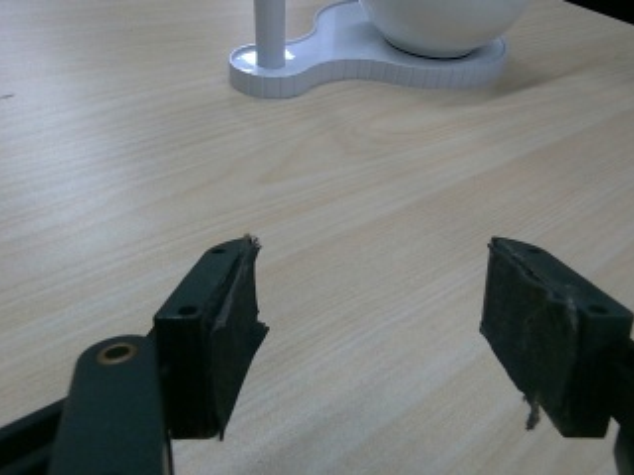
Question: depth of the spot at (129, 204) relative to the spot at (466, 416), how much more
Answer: approx. 2.5 inches

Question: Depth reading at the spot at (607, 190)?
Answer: approx. 9.6 inches

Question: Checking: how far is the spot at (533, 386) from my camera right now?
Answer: approx. 3.1 inches

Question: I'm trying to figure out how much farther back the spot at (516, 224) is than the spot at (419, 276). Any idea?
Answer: approx. 1.1 inches

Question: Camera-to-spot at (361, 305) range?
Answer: approx. 6.9 inches

